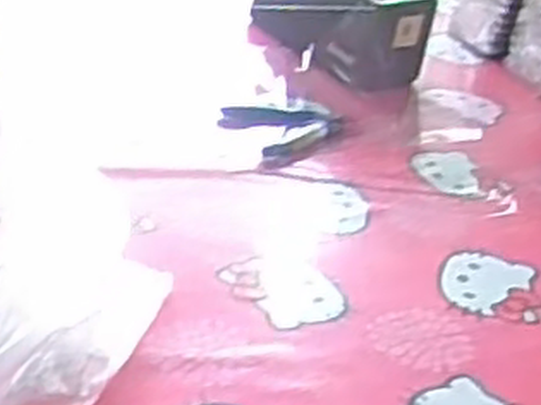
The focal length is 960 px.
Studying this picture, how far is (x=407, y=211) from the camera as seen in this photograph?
79.8 cm

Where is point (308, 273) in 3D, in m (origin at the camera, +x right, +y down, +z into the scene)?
(0.026, 0.051, 0.691)

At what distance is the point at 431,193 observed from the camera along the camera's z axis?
83.3cm

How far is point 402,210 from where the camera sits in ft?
2.626

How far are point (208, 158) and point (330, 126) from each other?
13.5 centimetres

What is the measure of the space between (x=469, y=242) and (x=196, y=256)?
0.219 meters

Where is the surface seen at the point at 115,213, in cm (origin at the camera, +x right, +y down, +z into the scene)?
(-11.3, 0.8, 69.5)

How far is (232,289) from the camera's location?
0.666 metres

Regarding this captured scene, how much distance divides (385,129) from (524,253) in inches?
8.12

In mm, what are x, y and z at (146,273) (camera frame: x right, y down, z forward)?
(-85, 49, 653)

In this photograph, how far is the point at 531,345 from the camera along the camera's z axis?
0.667 m

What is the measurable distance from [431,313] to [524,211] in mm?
184

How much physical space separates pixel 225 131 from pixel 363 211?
0.160 metres

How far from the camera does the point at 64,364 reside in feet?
1.702

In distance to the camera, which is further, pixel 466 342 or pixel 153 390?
pixel 466 342

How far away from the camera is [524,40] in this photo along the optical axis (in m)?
1.073

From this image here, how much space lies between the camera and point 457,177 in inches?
33.77

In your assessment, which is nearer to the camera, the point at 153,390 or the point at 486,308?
the point at 153,390

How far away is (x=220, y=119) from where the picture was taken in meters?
0.890

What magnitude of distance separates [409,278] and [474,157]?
9.40 inches
